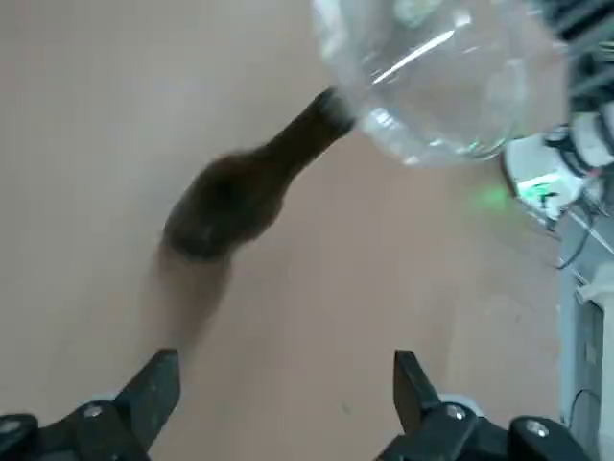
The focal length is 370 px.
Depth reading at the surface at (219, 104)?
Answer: 52.8 centimetres
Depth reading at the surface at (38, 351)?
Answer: 35.5 centimetres
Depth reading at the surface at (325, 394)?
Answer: 50.1 centimetres
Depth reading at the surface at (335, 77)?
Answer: 19.9 centimetres
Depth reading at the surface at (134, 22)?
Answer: 49.1 centimetres
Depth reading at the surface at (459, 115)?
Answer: 20.6 centimetres
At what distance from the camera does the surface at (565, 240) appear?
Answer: 97.3 centimetres
